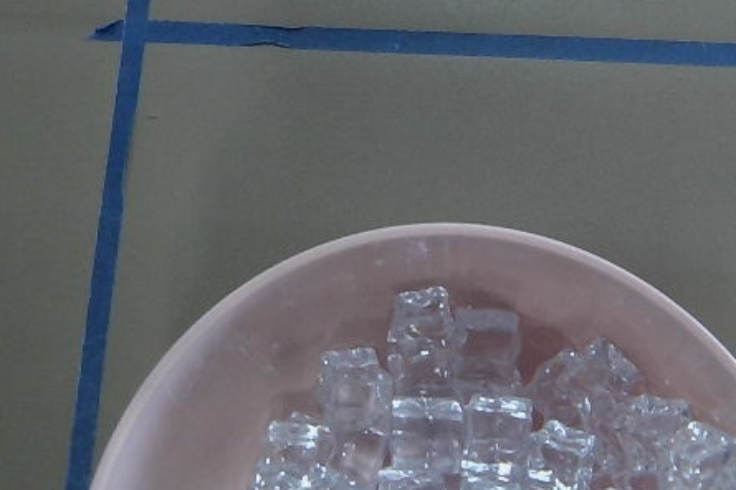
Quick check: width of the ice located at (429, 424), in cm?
2.3 cm
